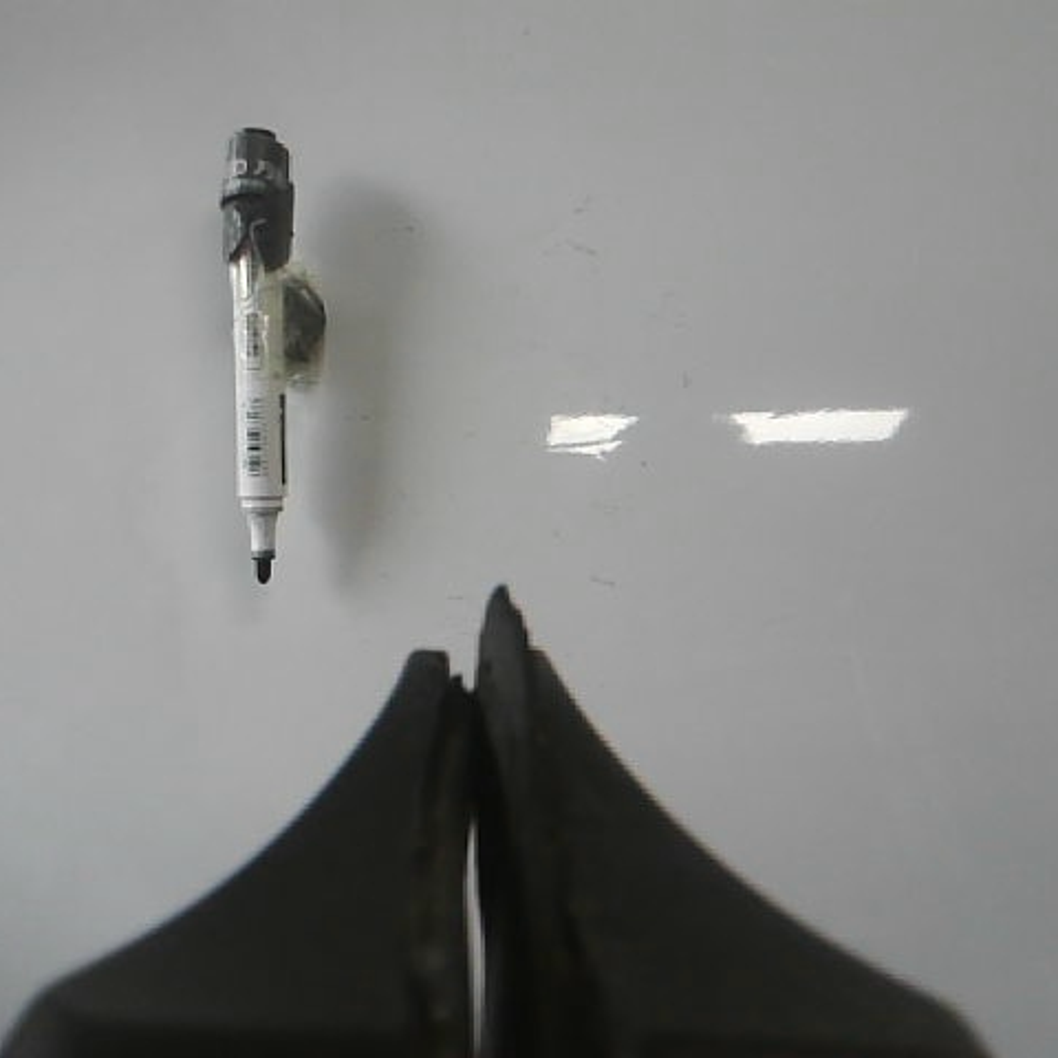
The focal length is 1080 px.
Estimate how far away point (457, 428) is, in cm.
34.2
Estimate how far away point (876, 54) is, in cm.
34.8
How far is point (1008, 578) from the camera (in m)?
0.340
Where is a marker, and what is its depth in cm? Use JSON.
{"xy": [256, 192], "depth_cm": 30.9}
